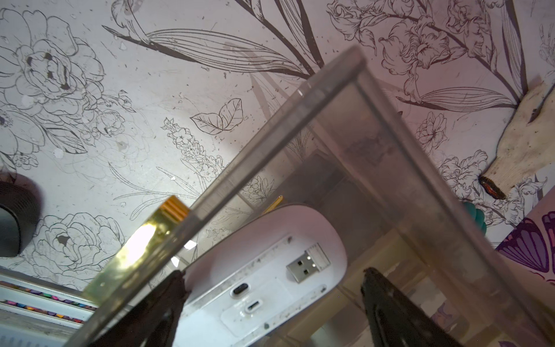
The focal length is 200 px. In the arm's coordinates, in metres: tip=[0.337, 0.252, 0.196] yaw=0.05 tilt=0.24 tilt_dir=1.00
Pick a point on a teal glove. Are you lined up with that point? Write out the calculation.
Teal glove: at (477, 214)
Going straight down, the gripper lands at: (273, 276)
Offset right in the picture ≈ 0.388 m
Offset up in the picture ≈ -0.086 m (measured in the arm's xy plane; from this camera angle, the point appears above the landing spot)
Picture right, in the arm's axes = (cos(yaw), sin(yaw)) = (cos(0.05), sin(0.05)) = (0.999, 0.050)
Picture up, in the arm's axes = (-sin(yaw), cos(yaw)) = (-0.050, 0.999)
Move = offset right · picture right + offset up · picture up = 0.388 · (0.999, 0.050) + (-0.086) · (-0.050, 0.999) = (0.392, -0.067) m
New position = tip + move = (0.337, 0.252) + (0.392, -0.067) = (0.729, 0.185) m
Distance to move = √(0.392² + (-0.067)²) = 0.398 m
Lined up (within 0.02 m)? 0.398 ≥ 0.02, so no
